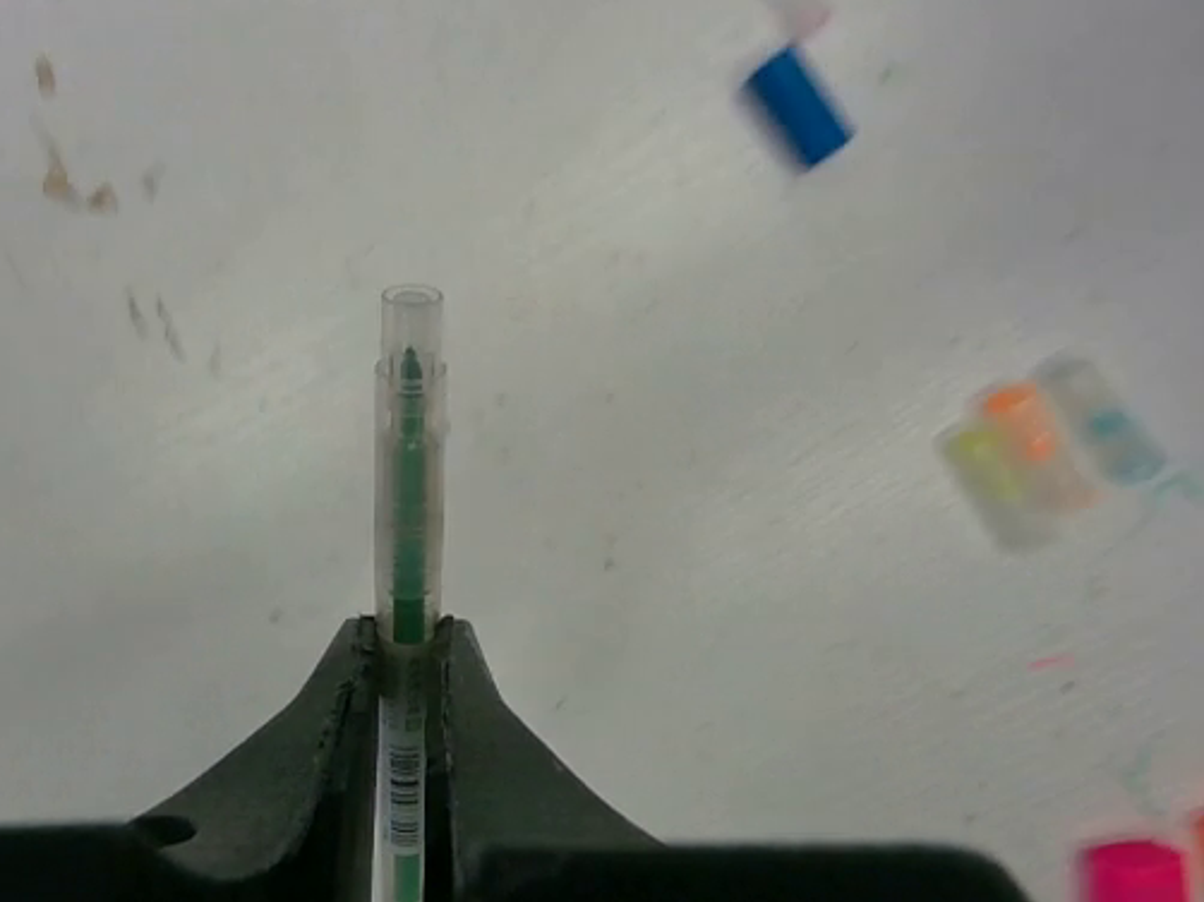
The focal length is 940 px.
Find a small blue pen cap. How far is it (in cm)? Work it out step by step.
Location: (783, 85)
Endpoints: (766, 61), (833, 151)
Span in pixels = sqrt((833 - 766)^2 + (151 - 61)^2) = 112 px
True span ≈ 3.0 cm
Distance from the camera = focal length * true span / span in pixels = 940 * 3.0 / 112 = 25.2 cm
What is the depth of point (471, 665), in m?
0.12
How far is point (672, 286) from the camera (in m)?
0.27
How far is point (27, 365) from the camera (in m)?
0.27
